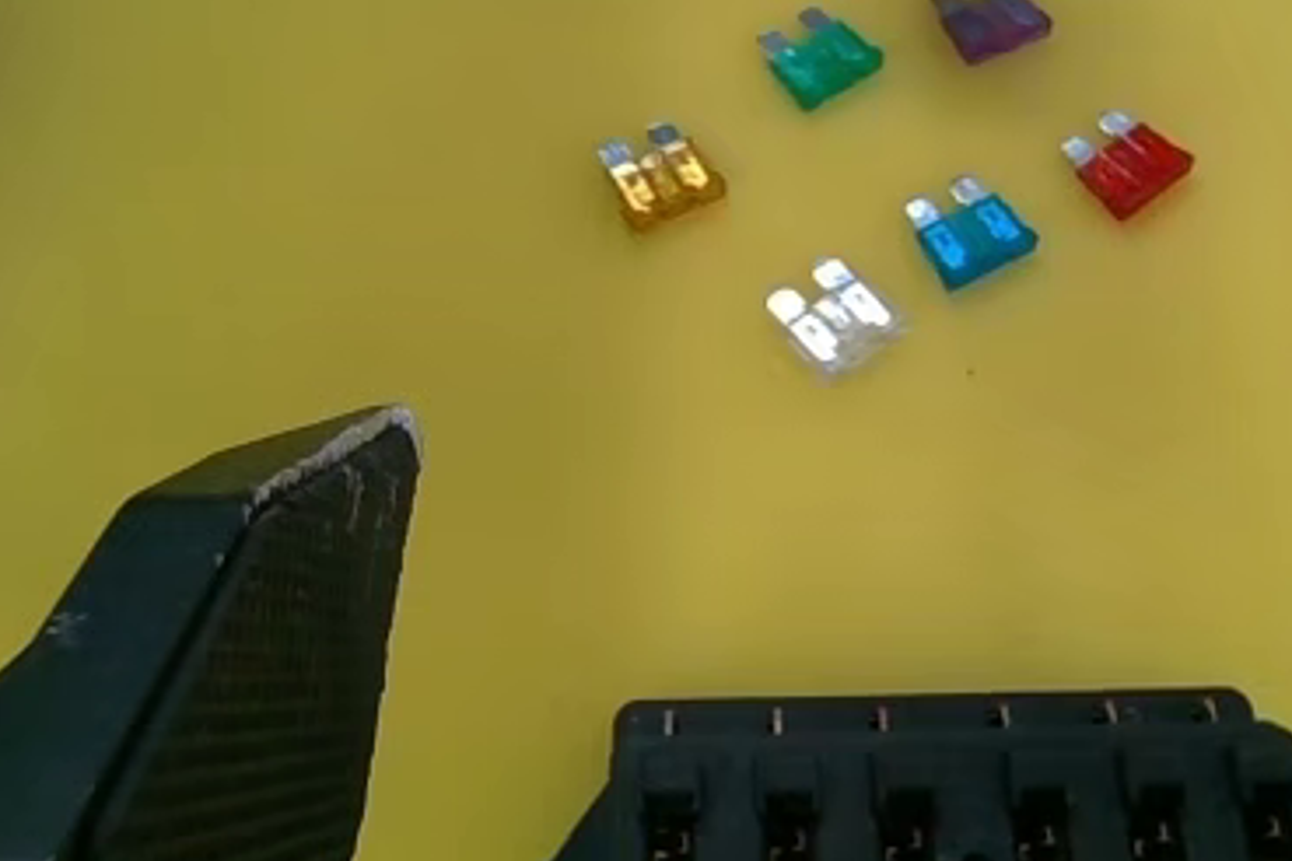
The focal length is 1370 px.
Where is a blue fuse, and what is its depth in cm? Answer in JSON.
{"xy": [971, 243], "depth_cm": 23.4}
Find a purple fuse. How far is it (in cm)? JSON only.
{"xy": [989, 26], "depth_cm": 25.8}
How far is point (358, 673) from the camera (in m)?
0.090
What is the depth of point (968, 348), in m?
0.232
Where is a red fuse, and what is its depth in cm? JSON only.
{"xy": [1136, 166], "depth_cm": 24.2}
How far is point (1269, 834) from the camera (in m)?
0.174
